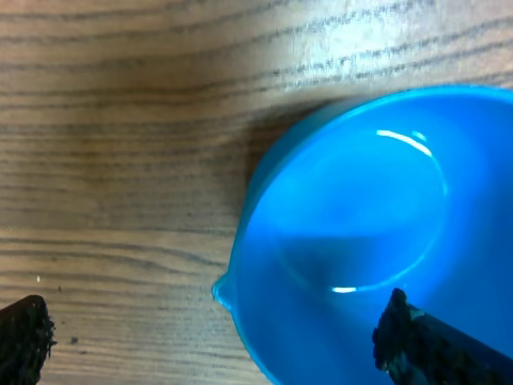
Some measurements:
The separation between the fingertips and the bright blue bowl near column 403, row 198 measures 7.3 centimeters.
